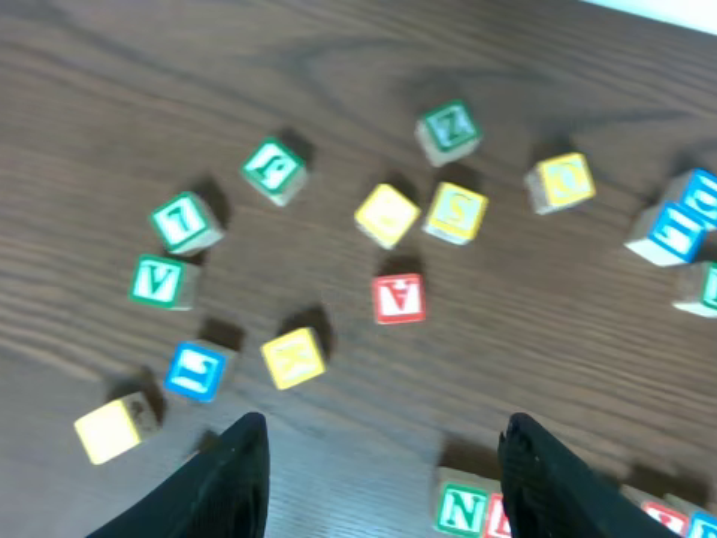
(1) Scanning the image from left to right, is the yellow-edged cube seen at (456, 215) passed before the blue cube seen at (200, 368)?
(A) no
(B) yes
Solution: A
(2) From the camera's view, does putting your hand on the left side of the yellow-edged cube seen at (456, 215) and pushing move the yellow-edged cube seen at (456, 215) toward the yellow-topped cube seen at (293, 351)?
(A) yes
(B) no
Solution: B
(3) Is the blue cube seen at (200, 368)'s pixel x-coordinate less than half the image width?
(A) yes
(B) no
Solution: A
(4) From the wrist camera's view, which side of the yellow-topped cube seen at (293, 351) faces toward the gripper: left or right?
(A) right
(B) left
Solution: A
